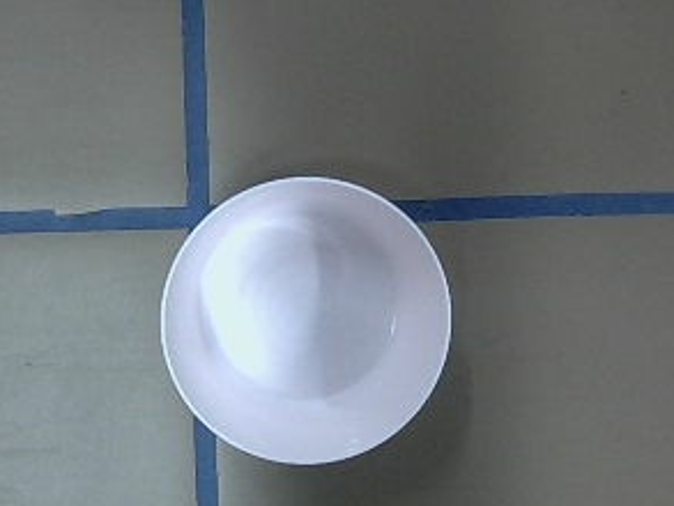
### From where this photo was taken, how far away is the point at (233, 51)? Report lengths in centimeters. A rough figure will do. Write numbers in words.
forty-six centimetres

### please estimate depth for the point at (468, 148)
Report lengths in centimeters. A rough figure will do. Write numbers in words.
forty-eight centimetres

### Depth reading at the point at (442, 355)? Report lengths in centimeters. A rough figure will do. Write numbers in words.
forty-five centimetres

